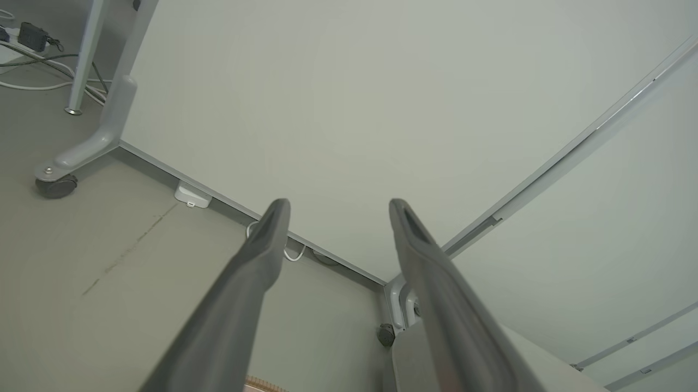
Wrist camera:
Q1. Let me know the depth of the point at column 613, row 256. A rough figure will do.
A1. 91 cm

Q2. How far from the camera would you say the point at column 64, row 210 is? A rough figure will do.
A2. 52 cm

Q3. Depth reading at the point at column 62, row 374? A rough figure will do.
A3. 36 cm

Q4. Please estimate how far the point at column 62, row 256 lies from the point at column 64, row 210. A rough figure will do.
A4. 12 cm

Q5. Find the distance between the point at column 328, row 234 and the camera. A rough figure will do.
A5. 83 cm

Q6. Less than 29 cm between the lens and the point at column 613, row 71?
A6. nope

